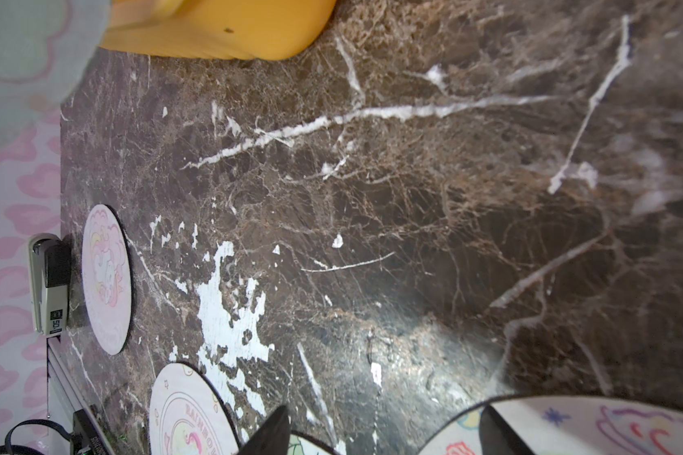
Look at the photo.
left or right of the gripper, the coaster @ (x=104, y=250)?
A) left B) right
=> A)
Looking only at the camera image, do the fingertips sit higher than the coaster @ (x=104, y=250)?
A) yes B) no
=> B)
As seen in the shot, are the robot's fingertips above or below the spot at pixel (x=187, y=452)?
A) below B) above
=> B)
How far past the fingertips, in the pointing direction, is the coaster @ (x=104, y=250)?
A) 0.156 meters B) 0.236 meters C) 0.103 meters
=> B)
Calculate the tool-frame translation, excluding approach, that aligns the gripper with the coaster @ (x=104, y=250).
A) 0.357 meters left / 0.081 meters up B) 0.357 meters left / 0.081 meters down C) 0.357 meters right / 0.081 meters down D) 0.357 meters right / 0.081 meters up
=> B)
